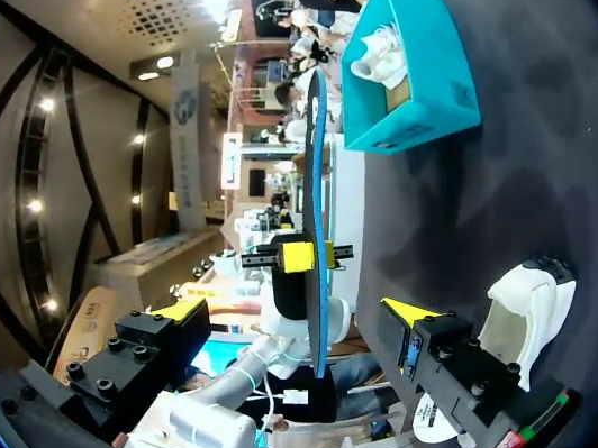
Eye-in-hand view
Between the insole near (315, 199) and pixel (168, 215), which is at greater depth? Answer: pixel (168, 215)
Between pixel (125, 225) and pixel (157, 144), which is at greater depth? Answer: pixel (157, 144)
Between pixel (351, 346) and pixel (460, 339), which is at greater depth? Answer: pixel (351, 346)
Between pixel (166, 209) and pixel (146, 302), which is at greater depth? Answer: pixel (166, 209)
Please determine how far apart the insole near (315, 199) and pixel (125, 225) are. Roughly is fine. Answer: 23 ft
Length of the straight line joining pixel (168, 215) and pixel (146, 302)? Roughly is fine. Answer: 12 ft
